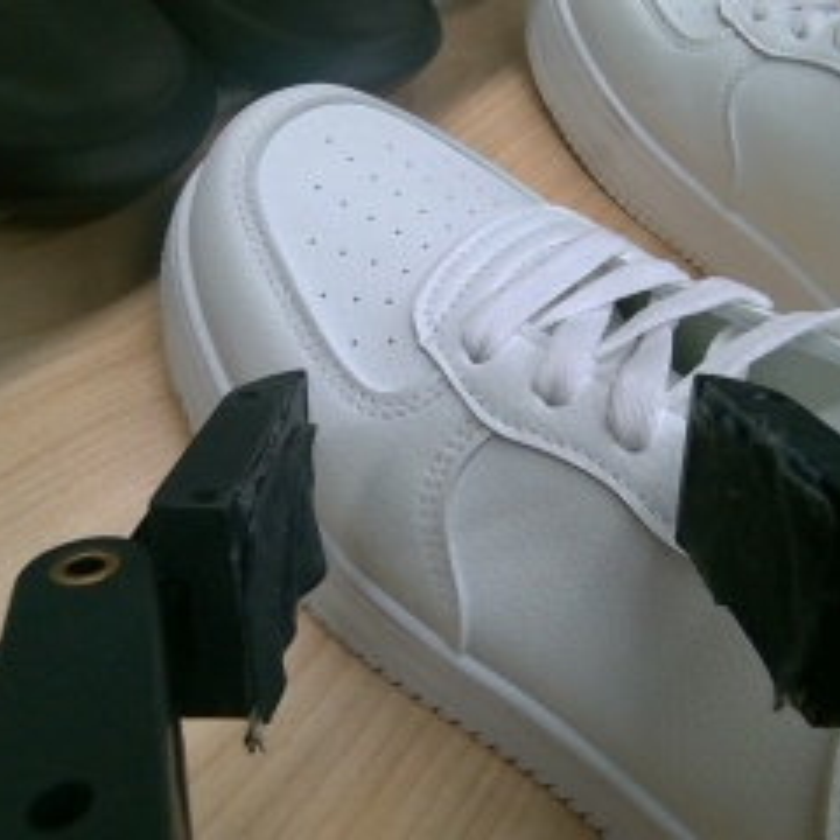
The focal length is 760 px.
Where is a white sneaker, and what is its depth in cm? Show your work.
Pixel: (376, 267)
Endpoints: (502, 750), (696, 285)
Size in the image = √((696 - 502)² + (750 - 285)²) = 504 px
Actual size ≈ 10.4 cm
Depth = focal length · actual size / size in the image = 760 · 10.4 / 504 = 15.7 cm
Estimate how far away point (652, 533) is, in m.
0.116
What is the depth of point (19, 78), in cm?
18.1
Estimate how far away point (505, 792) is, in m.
0.170
